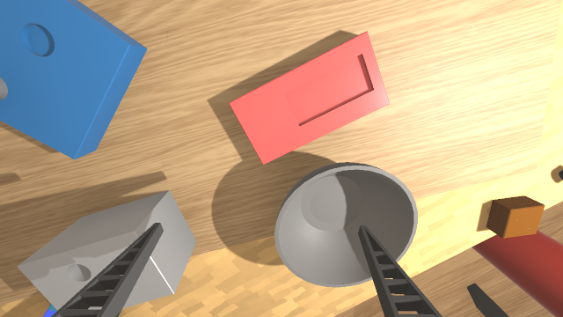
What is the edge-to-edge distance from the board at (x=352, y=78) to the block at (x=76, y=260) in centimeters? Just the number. 8.6
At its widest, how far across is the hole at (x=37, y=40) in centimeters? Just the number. 1.8
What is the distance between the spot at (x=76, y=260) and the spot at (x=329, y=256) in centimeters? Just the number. 18.9
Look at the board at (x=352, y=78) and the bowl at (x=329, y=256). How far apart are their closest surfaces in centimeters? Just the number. 2.1
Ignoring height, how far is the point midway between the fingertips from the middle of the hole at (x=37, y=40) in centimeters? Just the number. 15.9
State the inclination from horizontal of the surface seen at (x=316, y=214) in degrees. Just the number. 1
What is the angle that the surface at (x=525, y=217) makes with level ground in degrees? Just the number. 0
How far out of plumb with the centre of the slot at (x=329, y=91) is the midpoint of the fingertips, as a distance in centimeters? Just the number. 7.5
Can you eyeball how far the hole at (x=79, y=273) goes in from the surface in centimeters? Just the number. 0.8
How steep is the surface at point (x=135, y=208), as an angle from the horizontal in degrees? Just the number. 90
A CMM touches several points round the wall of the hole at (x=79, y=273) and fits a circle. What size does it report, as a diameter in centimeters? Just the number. 1.5
